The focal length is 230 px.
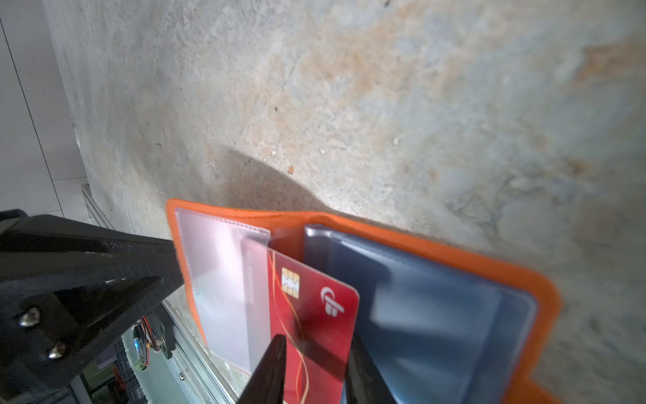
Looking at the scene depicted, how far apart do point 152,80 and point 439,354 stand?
0.224 m

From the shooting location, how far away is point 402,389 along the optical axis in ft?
0.269

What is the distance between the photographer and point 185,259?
12.0 cm

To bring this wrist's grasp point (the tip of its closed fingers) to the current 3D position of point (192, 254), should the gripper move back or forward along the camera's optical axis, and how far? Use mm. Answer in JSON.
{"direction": "forward", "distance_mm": 21}

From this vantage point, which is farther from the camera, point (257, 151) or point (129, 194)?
point (129, 194)

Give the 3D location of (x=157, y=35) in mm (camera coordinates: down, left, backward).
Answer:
(-109, 98, -144)

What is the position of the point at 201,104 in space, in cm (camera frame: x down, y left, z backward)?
(-6.2, 6.5, -13.3)

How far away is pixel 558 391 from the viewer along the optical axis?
60mm

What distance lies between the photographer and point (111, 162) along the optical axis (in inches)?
11.32

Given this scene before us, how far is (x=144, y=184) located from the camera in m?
0.230

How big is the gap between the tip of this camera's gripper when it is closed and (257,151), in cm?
8.7

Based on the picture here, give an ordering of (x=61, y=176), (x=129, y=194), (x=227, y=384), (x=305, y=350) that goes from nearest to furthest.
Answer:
(x=305, y=350) < (x=227, y=384) < (x=129, y=194) < (x=61, y=176)

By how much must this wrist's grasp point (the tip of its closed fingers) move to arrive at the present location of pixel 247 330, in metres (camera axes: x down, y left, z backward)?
(0.001, 0.030, -0.016)

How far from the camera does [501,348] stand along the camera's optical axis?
0.204ft

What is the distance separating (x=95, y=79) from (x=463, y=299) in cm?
36.8

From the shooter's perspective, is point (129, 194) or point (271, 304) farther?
point (129, 194)

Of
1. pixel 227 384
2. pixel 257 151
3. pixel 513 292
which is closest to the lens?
pixel 513 292

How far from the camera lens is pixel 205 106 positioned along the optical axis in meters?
0.130

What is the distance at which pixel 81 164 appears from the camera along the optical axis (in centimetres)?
45.5

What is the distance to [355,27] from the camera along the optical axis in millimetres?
70

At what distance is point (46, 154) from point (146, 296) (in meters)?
0.518

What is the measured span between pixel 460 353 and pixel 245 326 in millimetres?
89

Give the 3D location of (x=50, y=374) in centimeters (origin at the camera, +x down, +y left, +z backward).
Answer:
(6.8, 12.2, -10.5)

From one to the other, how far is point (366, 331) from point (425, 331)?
21 millimetres

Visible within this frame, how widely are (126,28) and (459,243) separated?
0.251 metres

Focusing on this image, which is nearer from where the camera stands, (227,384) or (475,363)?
(475,363)

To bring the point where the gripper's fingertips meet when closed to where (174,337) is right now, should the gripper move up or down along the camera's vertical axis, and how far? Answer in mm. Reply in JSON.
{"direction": "down", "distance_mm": 91}
